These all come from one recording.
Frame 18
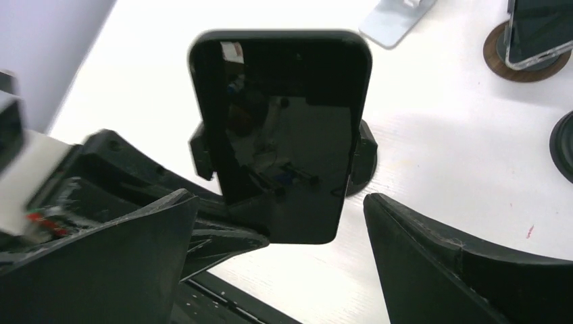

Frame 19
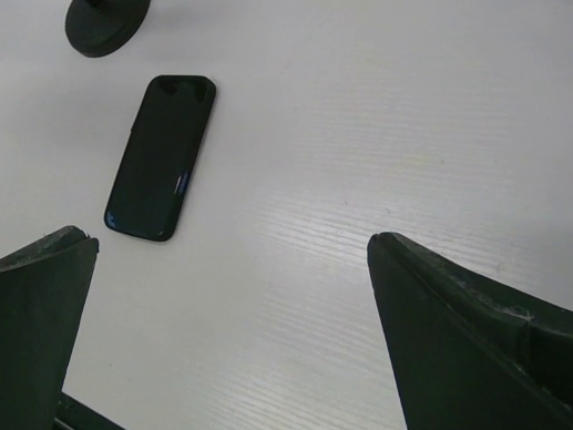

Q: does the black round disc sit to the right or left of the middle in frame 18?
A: right
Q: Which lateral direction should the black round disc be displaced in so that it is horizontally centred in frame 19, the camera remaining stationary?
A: right
